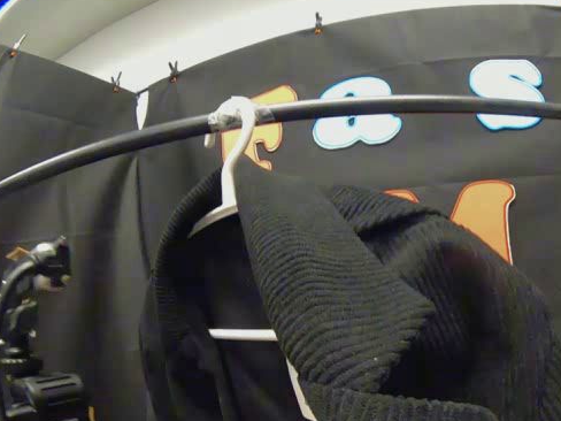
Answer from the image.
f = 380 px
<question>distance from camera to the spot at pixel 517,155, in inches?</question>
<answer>approximately 30.4 in</answer>
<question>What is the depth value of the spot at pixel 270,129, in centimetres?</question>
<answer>approximately 112.3 cm</answer>
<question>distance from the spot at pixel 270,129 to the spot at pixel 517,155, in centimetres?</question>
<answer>approximately 71.9 cm</answer>
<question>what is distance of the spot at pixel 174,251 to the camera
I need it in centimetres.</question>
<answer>approximately 27.4 cm</answer>
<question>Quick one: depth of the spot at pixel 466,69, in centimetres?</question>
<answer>approximately 89.1 cm</answer>
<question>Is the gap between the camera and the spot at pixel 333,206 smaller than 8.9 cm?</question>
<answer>no</answer>
